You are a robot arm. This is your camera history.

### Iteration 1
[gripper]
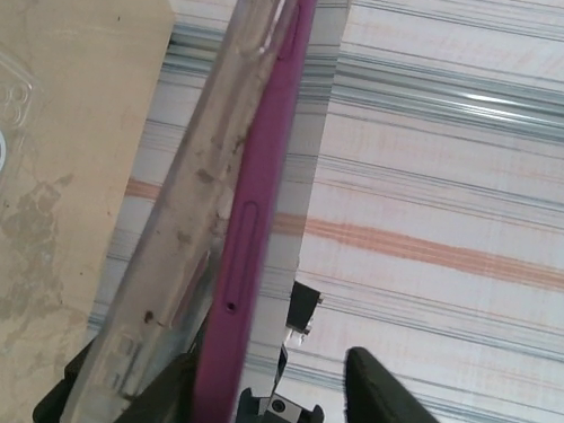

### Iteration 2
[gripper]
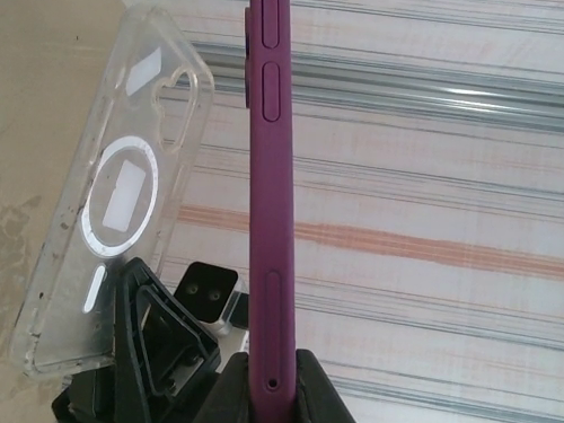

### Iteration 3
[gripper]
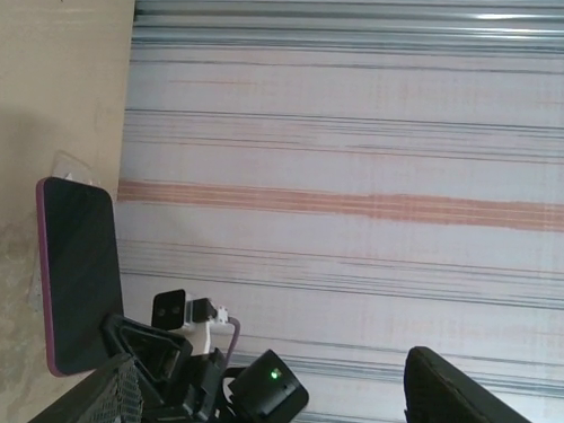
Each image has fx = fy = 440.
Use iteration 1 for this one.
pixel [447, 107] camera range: 28.6 inches
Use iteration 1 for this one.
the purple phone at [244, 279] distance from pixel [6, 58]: 15.2 inches
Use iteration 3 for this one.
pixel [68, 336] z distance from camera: 11.9 inches
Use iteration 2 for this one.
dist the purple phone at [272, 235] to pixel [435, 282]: 26.1 inches
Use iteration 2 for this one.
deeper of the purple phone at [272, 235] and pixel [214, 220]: pixel [214, 220]
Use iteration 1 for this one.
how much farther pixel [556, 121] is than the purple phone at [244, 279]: 24.6 inches
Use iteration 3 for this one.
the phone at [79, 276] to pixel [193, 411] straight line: 5.5 inches
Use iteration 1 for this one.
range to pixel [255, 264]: 3.4 inches
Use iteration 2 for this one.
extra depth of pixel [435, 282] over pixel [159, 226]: 18.3 inches
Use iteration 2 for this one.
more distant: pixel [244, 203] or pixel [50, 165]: pixel [244, 203]
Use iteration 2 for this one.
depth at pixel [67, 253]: 6.5 inches
